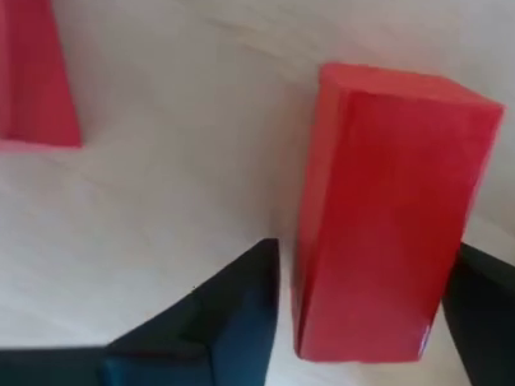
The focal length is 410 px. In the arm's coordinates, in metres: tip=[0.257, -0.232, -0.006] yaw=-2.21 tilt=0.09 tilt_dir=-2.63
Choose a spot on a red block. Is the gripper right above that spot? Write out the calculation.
Red block: at (388, 204)
Going straight down, the gripper lands at: (355, 258)
Gap right in the picture: about 0.001 m
Gap up in the picture: about 0.026 m
Picture right, in the arm's axes = (cos(yaw), sin(yaw)) = (cos(-2.21), sin(-2.21)) = (-0.597, -0.803)
Picture up, in the arm's axes = (-sin(yaw), cos(yaw)) = (0.803, -0.597)
Move = gap right * picture right + gap up * picture up = 0.001 * (-0.597, -0.803) + 0.026 * (0.803, -0.597) = (0.020, -0.016) m
Target = tip + move = (0.257, -0.232) + (0.020, -0.016) = (0.277, -0.248) m
Distance to move = sqrt(0.020^2 + (-0.016)^2) = 0.026 m
Lined up (within 0.02 m)? 0.026 >= 0.02, so no
